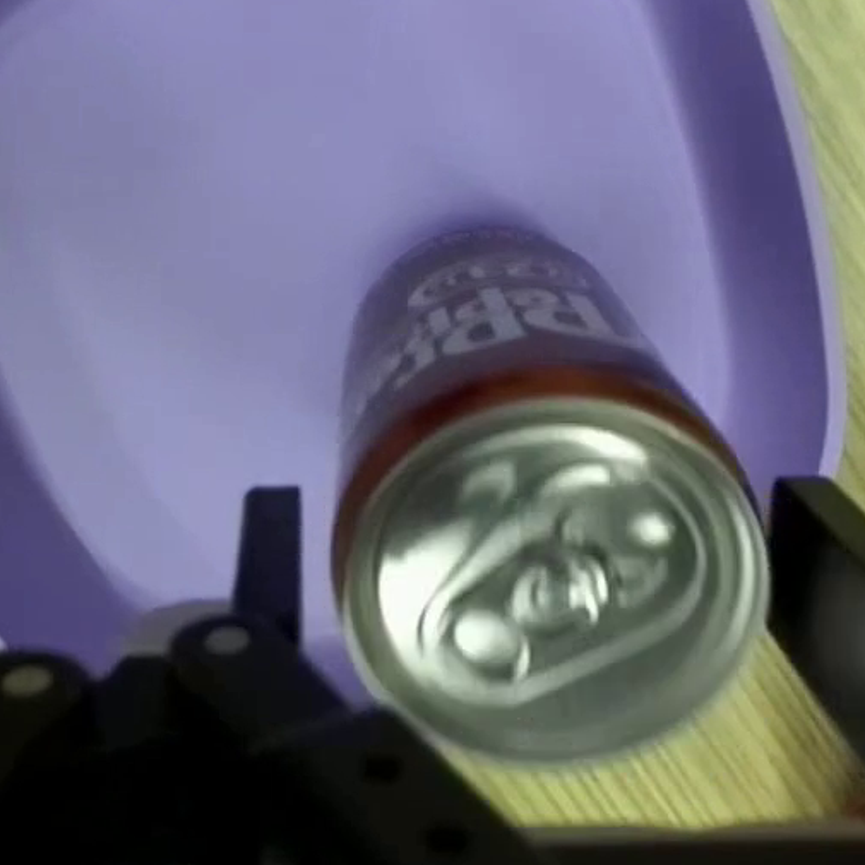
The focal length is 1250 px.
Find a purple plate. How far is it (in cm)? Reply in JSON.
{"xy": [317, 33], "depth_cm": 24.5}
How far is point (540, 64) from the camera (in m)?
0.24
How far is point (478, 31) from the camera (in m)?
0.24
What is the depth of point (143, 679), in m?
0.12
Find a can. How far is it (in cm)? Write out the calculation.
Pixel: (545, 543)
Edges: (340, 494), (749, 494)
Size in pixels = 749 - 340 = 409 px
True size ~ 4.9 cm
Distance = focal length * true size / size in pixels = 1250 * 4.9 / 409 = 15.0 cm
